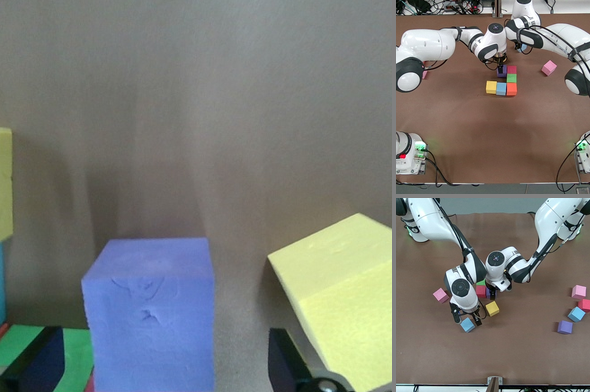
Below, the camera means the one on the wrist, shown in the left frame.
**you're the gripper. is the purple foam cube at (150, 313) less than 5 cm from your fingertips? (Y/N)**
Y

